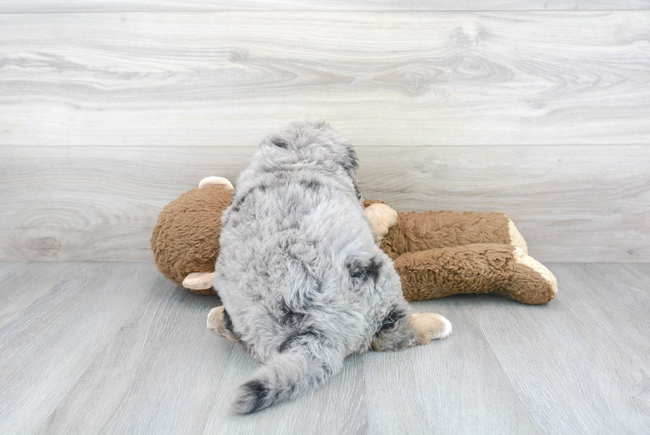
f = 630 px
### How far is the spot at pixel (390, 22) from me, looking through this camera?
73.7 centimetres

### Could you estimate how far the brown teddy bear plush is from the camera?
72.2 centimetres

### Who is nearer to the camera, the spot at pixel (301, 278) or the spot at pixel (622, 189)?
the spot at pixel (301, 278)

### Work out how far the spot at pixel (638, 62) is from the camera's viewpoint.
74.3 centimetres

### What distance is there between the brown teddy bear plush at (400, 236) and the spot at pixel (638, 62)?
34.8 centimetres

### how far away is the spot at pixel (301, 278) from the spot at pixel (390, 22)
35.1 centimetres

